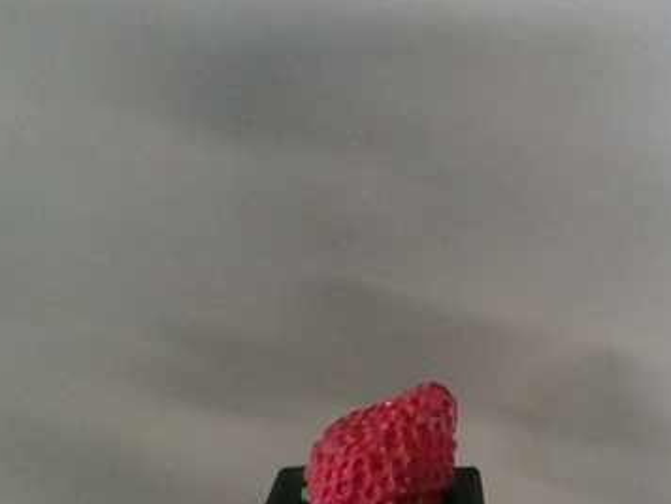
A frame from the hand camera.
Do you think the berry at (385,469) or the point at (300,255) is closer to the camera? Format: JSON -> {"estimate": "berry at (385,469)"}
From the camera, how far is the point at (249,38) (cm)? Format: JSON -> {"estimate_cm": 21.1}
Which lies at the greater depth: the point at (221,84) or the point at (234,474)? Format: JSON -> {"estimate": "point at (234,474)"}
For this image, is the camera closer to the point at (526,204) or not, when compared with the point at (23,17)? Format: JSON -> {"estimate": true}
